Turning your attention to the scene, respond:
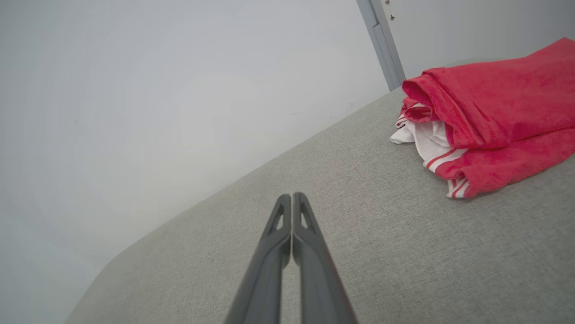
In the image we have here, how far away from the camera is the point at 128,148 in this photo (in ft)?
2.099

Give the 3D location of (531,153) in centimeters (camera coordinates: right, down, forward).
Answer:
(20.4, -0.8, 17.8)

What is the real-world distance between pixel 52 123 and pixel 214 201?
54.6cm

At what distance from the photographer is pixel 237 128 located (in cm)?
63.3

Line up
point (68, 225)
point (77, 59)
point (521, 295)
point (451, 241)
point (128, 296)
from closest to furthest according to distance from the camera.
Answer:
point (521, 295), point (451, 241), point (128, 296), point (77, 59), point (68, 225)

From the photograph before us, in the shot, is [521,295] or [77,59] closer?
[521,295]

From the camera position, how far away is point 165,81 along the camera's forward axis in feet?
1.836

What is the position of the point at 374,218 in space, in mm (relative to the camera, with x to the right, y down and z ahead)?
(89, 57, 227)

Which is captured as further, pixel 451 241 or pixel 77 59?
pixel 77 59

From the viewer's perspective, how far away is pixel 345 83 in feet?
1.939

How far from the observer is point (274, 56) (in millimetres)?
550

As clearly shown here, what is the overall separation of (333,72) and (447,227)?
0.486 metres

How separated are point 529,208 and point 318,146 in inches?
11.03

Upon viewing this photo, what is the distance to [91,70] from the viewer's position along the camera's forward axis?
534 millimetres

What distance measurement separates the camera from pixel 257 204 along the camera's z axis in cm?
36.3

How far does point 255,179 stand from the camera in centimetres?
44.2

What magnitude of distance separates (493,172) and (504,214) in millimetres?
35

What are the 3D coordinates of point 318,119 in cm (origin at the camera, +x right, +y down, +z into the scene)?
(9.0, -12.2, 63.3)

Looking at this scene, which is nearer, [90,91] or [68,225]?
[90,91]

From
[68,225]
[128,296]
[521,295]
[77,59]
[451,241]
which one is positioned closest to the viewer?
[521,295]

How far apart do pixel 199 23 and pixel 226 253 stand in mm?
501

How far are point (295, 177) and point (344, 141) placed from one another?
0.332 feet

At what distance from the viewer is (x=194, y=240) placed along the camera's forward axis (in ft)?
1.263
